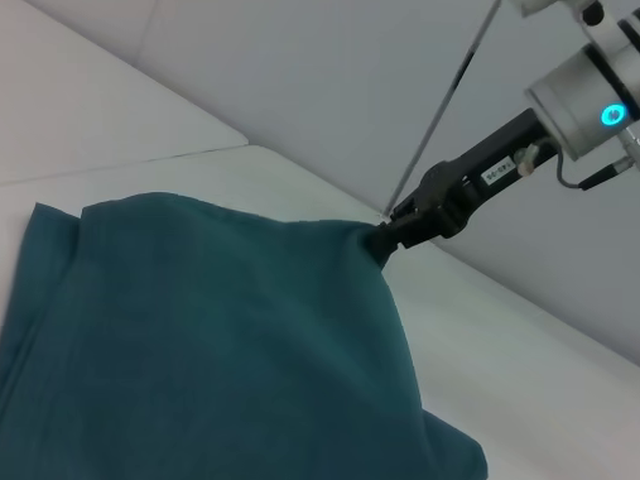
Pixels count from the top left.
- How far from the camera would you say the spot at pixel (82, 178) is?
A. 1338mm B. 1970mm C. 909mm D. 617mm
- D
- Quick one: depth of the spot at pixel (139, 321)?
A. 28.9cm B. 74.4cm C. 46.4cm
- C
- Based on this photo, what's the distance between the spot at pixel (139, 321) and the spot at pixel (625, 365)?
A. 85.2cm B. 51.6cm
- B
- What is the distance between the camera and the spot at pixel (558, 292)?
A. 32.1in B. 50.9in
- A
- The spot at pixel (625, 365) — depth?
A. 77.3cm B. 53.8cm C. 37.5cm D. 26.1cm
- A
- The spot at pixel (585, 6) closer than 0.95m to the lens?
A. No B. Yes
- B
